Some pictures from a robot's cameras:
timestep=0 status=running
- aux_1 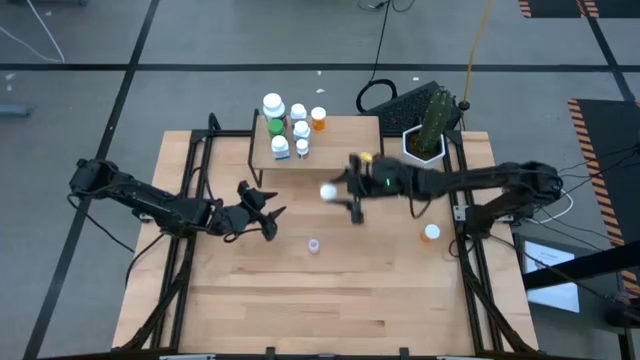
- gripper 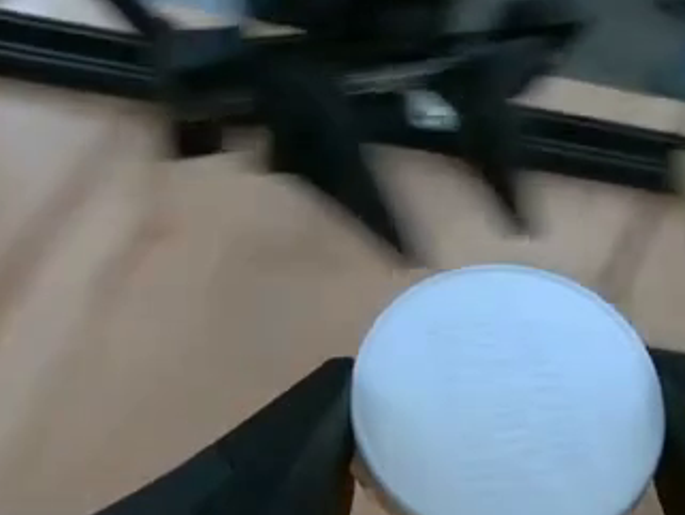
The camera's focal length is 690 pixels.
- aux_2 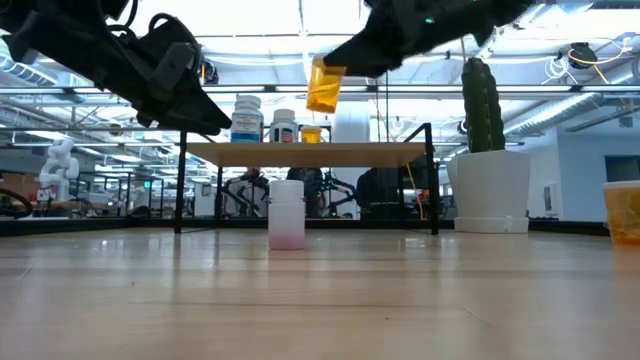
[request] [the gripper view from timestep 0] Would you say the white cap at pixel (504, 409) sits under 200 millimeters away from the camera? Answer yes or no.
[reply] Yes.
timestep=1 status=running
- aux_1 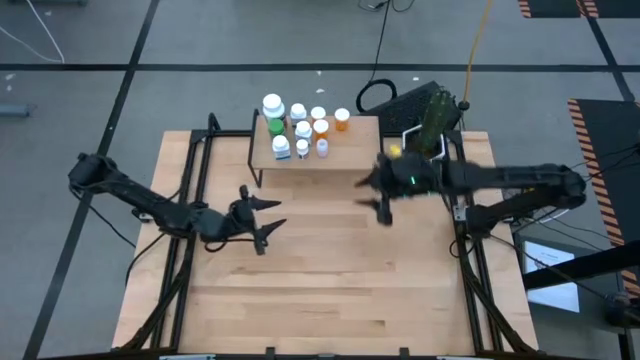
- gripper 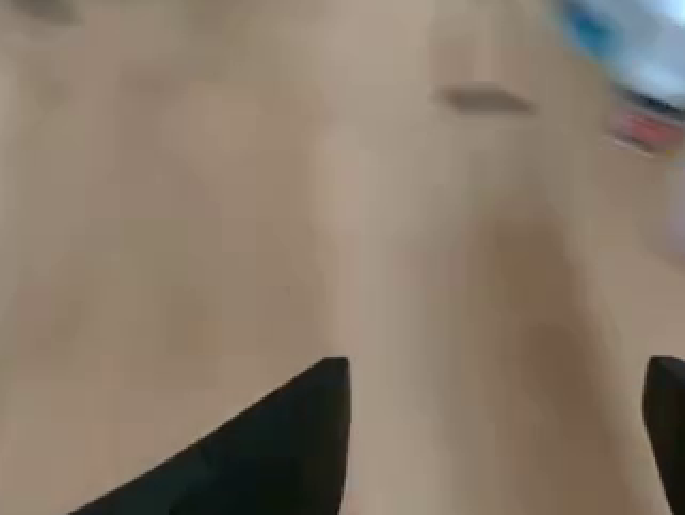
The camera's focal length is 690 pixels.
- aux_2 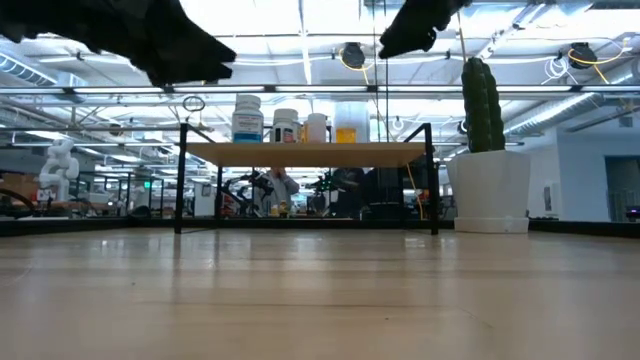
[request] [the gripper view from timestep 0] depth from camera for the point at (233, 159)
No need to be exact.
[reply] 521 millimeters.
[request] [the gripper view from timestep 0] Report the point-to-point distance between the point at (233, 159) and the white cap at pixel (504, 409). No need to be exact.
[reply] 447 millimeters.
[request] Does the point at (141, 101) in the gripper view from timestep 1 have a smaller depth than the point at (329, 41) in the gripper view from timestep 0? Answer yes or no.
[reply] No.
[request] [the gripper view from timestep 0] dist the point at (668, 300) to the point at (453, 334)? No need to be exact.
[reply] 400 millimeters.
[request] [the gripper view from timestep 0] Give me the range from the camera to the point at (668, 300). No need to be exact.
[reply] 446 millimeters.
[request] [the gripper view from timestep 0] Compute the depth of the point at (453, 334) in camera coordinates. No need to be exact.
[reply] 103 millimeters.
